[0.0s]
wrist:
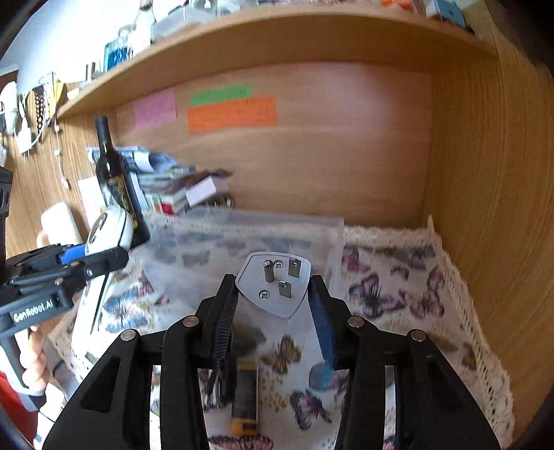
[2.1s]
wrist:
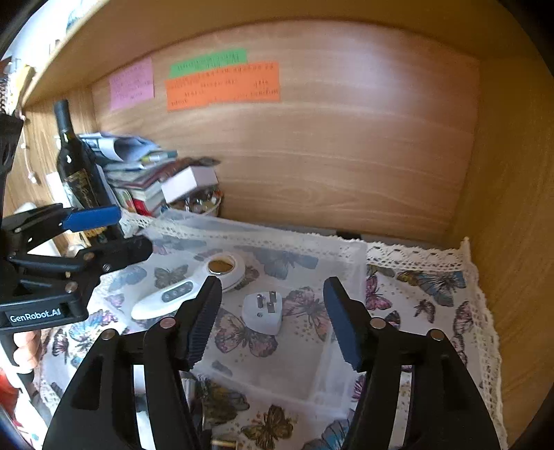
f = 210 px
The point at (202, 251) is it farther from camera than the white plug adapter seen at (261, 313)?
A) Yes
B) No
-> A)
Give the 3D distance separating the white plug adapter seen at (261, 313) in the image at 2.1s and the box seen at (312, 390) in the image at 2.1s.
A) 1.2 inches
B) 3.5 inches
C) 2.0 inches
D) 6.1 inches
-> B)
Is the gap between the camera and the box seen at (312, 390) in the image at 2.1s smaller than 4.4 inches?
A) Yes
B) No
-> B)
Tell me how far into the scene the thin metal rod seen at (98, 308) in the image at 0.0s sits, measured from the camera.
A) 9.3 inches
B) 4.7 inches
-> A)
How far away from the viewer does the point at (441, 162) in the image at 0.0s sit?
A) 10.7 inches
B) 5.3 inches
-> A)
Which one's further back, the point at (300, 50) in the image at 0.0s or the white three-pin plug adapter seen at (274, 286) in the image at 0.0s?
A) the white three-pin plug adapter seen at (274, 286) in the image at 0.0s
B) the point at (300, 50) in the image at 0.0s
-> B)
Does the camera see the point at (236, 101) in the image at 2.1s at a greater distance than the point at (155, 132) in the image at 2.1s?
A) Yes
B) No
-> B)
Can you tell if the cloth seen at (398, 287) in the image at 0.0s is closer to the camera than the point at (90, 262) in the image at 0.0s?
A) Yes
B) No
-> B)
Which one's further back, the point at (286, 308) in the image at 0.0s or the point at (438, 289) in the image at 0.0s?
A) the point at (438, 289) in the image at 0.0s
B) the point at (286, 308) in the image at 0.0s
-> A)
